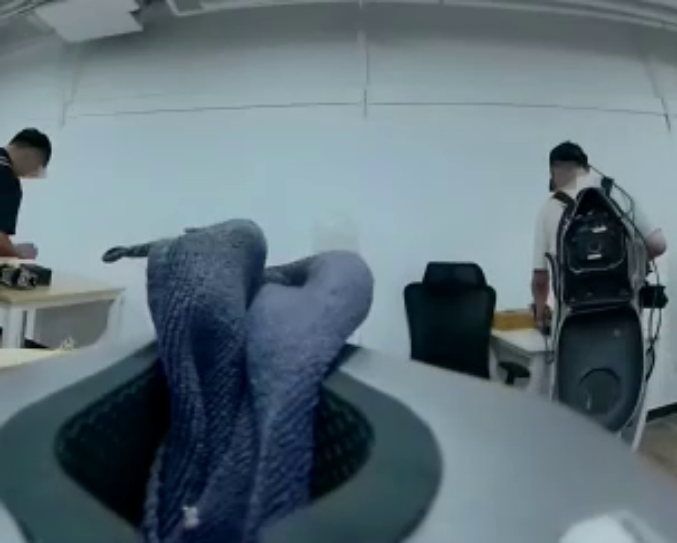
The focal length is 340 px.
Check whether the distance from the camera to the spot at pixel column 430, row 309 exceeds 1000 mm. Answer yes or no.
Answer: yes
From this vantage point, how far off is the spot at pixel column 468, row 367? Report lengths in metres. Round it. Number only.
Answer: 2.00
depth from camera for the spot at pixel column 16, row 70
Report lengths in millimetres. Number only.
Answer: 1976
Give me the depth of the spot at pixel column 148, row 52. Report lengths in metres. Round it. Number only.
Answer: 2.07
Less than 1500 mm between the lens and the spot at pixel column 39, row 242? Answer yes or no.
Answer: no
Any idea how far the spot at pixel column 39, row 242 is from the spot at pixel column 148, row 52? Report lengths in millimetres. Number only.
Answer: 1934
